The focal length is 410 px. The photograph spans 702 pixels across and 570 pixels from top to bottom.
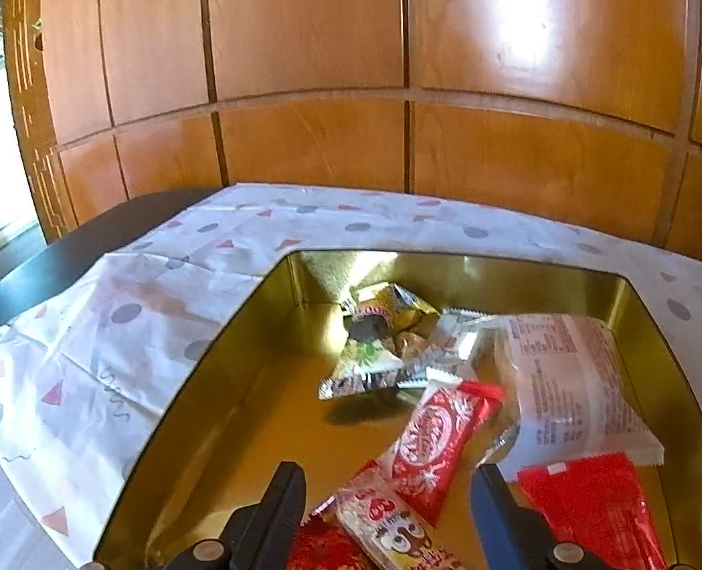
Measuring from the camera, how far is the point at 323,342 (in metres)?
0.309

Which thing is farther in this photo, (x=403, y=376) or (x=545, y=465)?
(x=403, y=376)

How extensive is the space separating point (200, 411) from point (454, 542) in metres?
0.156

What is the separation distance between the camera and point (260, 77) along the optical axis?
2.098 ft

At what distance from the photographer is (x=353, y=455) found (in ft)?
0.715

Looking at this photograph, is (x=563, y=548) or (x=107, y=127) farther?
(x=107, y=127)

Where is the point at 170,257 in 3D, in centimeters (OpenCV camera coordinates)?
(-22.2, -4.1, 47.4)

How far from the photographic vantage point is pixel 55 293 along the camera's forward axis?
46.5 cm

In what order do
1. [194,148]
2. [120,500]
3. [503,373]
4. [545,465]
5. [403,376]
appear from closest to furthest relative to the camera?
[120,500], [545,465], [503,373], [403,376], [194,148]

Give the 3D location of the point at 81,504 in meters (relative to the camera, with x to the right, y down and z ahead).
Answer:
(-0.181, 0.130, 0.197)

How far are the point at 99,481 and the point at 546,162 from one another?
0.596 metres

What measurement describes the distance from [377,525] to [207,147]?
2.562ft

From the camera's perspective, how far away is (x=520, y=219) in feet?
1.637

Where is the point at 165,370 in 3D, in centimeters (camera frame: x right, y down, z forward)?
(-14.3, 6.0, 28.8)

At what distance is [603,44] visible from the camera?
387mm

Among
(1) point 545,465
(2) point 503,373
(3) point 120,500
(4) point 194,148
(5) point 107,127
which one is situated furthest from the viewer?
(5) point 107,127

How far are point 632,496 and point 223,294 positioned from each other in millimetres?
364

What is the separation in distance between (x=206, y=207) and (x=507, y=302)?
1.699ft

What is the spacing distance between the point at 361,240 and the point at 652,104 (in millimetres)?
421

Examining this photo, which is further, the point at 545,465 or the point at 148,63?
the point at 148,63

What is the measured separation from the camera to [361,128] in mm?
610

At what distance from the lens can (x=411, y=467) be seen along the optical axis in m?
0.186

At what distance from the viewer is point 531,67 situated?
1.481ft
